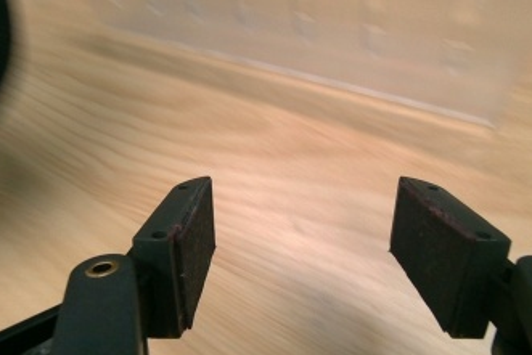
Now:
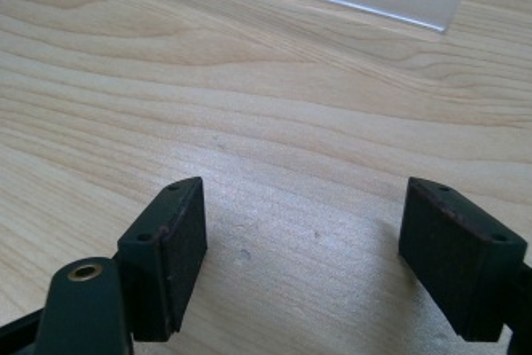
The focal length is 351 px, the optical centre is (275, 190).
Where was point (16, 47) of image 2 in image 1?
[143, 142]
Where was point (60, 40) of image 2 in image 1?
[173, 136]
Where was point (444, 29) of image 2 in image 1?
[493, 125]
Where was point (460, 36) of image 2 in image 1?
[509, 129]
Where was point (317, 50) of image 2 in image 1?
[377, 144]
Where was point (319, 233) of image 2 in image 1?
[378, 309]
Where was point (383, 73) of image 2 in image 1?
[436, 165]
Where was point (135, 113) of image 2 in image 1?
[230, 198]
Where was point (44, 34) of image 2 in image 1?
[162, 131]
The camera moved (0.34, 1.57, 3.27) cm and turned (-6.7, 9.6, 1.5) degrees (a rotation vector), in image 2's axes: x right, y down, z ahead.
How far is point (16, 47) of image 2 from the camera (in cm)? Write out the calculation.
In image 1: (143, 142)
Lens distortion: small
Corrected for the turn = (143, 142) rotated by (6.7, -9.6, -1.5) degrees = (64, 98)
Parallax in y = 98 - 47 = 51 px
Pixels from centre = 98 - 190 = -92 px
Depth = (focal length × move down - pixels from centre × move ahead) / parallax = (351 × 1.57 - (-92) × 3.27) / 51 = (551.07 - (-300.84)) / 51 = 851.91 / 51 = 16.7 cm
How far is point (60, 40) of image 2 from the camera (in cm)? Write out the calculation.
In image 1: (173, 136)
Lens distortion: small
Corrected for the turn = (173, 136) rotated by (6.7, -9.6, -1.5) degrees = (99, 91)
Parallax in y = 91 - 40 = 51 px
Pixels from centre = 91 - 190 = -99 px
Depth = (focal length × move down - pixels from centre × move ahead) / parallax = (351 × 1.57 - (-99) × 3.27) / 51 = (551.07 - (-323.73)) / 51 = 874.8 / 51 = 17.2 cm
